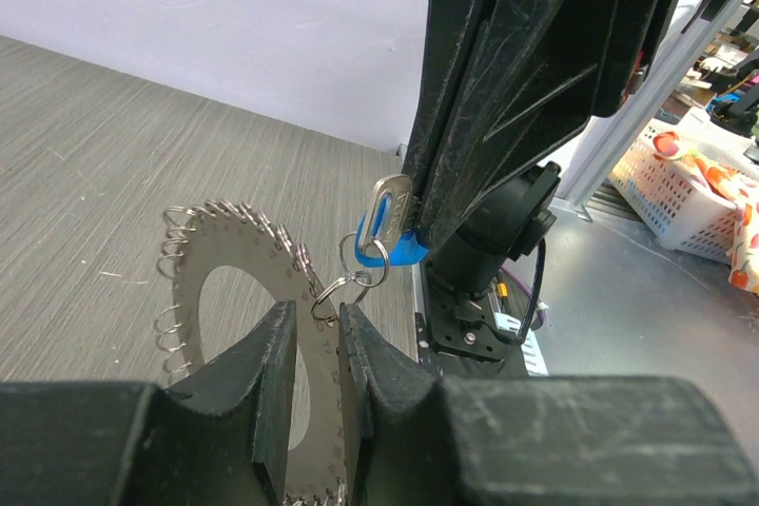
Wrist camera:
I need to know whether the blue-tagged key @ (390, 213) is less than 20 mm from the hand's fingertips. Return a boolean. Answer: false
